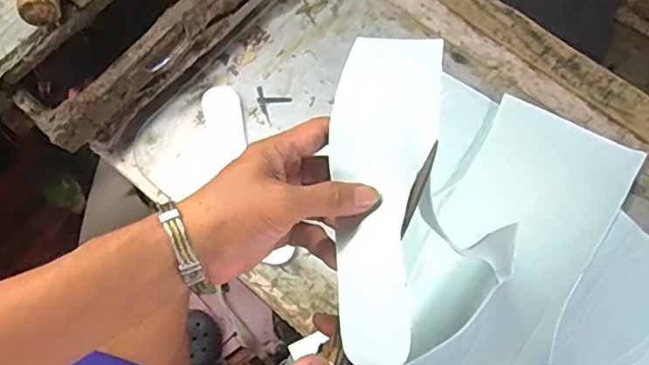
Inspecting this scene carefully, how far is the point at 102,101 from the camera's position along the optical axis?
0.604m

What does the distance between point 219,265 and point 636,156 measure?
0.559 m

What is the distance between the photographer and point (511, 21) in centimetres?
76.1

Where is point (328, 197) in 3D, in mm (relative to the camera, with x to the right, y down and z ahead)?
(3, 10, 360)

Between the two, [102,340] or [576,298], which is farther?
[576,298]

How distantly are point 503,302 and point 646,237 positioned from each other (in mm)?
188

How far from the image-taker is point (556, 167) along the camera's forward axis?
0.682m

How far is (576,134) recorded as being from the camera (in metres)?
0.691

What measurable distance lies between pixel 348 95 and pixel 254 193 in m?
0.106

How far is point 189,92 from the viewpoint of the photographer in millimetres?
692

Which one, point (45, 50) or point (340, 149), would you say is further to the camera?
point (45, 50)

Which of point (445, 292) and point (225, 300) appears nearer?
point (445, 292)

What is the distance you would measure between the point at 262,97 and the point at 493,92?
298 millimetres

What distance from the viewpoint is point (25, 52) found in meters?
0.539

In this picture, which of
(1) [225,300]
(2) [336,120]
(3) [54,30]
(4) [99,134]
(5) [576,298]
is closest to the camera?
(2) [336,120]

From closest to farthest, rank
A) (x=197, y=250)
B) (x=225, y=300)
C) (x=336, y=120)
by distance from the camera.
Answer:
(x=197, y=250) → (x=336, y=120) → (x=225, y=300)

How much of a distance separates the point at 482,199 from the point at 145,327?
40.8 cm

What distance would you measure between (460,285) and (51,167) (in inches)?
26.37

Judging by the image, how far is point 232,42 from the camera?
0.728 meters

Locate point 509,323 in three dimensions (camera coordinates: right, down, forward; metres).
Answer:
(0.198, 0.151, 0.595)

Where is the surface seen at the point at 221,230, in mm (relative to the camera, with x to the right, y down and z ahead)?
(-64, 30, 338)

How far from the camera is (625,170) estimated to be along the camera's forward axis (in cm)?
67.8

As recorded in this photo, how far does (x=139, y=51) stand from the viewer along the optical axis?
24.23 inches
